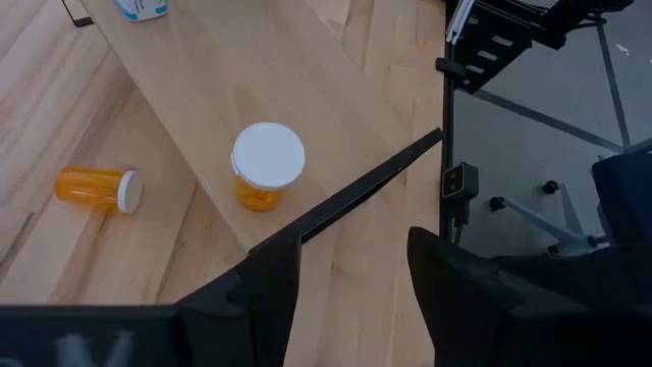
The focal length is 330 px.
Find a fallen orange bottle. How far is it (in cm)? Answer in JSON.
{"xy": [99, 191], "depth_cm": 33.5}
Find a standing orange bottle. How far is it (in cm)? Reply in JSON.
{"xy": [267, 166], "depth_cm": 20.4}
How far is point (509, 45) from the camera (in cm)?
71.8
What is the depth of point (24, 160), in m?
0.36
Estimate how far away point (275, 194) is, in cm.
22.9
